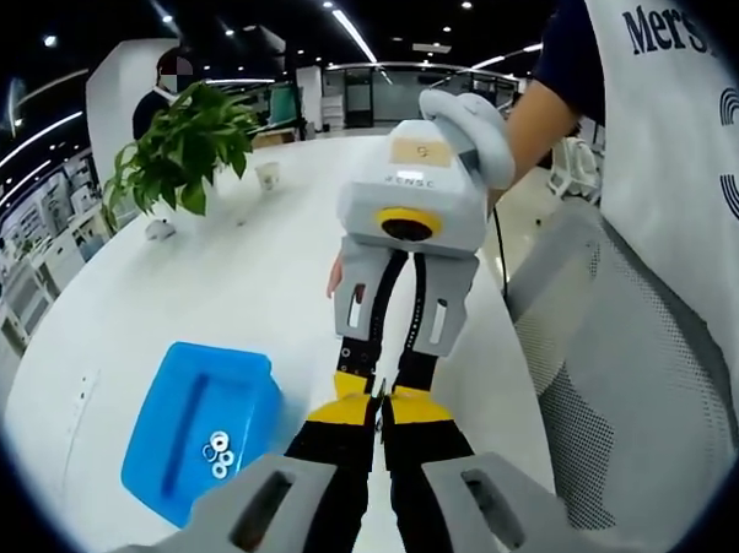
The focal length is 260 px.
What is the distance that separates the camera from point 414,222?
10.2cm

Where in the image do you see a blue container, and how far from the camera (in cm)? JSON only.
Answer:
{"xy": [182, 401], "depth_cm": 19.2}

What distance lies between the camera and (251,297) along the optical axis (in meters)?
0.331

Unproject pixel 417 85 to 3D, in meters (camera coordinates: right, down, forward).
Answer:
(1.076, -4.384, 4.656)

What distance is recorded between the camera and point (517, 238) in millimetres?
1875

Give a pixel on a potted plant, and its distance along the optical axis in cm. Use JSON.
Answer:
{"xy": [182, 148], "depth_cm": 31.3}

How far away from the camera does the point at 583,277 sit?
20.4cm

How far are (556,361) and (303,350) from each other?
10.89 inches

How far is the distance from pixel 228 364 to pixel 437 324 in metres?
0.189

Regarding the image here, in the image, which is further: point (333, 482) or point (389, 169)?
point (389, 169)

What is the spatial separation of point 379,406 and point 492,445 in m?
0.136

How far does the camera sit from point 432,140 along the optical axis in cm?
9.8

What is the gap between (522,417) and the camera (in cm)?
18.1

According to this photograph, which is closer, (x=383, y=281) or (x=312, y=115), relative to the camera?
(x=383, y=281)

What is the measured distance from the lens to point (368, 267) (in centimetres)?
15.9

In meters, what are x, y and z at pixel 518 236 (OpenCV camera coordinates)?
(1.257, -0.345, 1.909)

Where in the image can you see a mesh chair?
(618, 352)

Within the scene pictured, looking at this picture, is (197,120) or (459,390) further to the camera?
(197,120)

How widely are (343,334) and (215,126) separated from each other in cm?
49.5

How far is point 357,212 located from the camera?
0.109 meters
